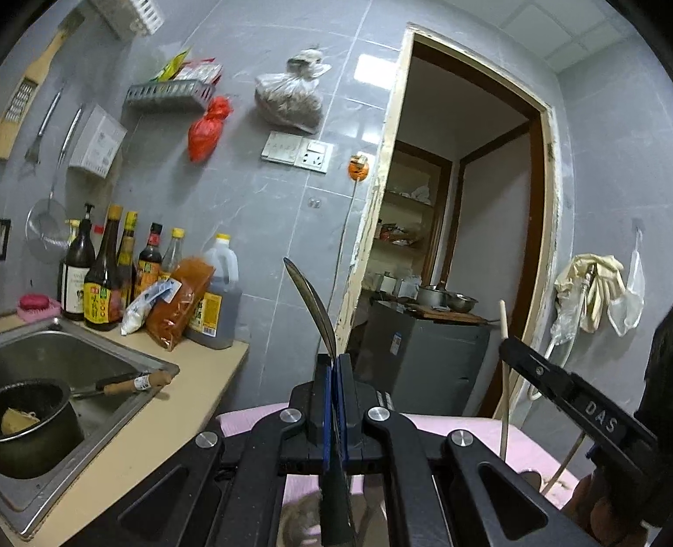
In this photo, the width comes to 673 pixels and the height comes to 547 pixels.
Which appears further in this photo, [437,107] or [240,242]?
[437,107]

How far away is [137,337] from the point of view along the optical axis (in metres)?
0.46

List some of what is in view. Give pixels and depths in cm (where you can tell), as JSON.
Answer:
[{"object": "metal spoon", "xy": [312, 304]}, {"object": "doorway", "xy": [467, 234], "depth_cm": 171.1}]

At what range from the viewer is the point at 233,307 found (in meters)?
0.58

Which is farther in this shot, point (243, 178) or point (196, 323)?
point (243, 178)

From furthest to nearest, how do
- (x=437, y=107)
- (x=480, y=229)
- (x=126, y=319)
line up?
(x=437, y=107), (x=480, y=229), (x=126, y=319)

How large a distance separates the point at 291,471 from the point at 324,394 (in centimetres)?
3.2

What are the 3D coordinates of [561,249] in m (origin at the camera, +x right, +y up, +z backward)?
(0.886, 0.117, -0.782)

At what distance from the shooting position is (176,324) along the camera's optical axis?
1.566ft

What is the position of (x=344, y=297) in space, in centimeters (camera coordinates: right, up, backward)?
(2.1, -6.1, -69.1)

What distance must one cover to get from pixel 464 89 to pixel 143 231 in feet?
6.24

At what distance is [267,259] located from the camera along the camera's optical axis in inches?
25.69

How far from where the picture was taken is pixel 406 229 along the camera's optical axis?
2.14 meters

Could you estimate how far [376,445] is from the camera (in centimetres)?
6.9

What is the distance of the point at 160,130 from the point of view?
0.59 metres

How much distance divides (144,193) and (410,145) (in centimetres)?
196.5

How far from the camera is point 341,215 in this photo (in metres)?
0.68

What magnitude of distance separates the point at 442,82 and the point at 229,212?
1.67m
